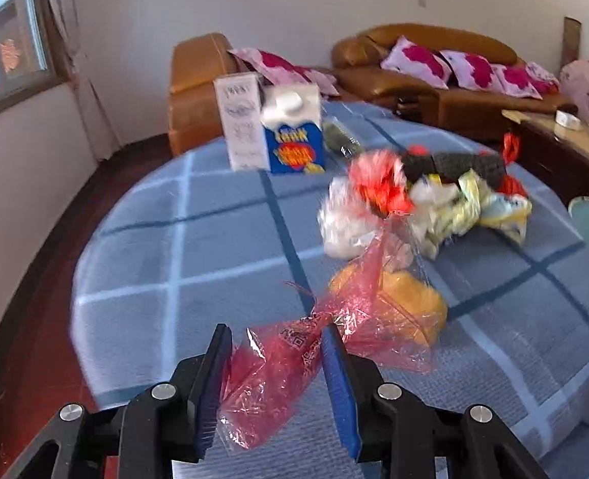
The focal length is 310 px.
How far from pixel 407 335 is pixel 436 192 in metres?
0.159

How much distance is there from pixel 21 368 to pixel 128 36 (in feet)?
7.865

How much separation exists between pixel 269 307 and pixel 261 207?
0.145 m

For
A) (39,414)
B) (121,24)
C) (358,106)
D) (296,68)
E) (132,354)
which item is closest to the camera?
(132,354)

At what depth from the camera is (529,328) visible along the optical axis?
178mm

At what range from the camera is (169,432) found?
6.0 cm

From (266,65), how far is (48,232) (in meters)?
1.472

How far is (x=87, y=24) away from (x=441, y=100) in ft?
8.905

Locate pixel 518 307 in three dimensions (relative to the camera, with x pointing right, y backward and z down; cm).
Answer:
(17.8, -19.8, 5.0)

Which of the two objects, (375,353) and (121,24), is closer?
(375,353)

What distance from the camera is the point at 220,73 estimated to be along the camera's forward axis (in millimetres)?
1188

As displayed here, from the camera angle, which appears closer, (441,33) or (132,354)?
(132,354)

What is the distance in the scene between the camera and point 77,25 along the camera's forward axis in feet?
4.968

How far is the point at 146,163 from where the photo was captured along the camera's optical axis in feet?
7.101

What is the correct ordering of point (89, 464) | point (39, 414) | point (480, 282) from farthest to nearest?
point (39, 414) > point (480, 282) > point (89, 464)

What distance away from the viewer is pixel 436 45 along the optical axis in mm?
2075

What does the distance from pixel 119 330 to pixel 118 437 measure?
0.181m

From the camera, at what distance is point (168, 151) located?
2.302 metres

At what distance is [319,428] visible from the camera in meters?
0.149

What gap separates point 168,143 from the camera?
2446 mm

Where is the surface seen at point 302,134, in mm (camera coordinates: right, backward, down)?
(11, -378, -130)

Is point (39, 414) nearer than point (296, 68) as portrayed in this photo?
Yes

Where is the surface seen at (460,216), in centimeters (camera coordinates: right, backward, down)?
(14.2, -24.2, -2.1)
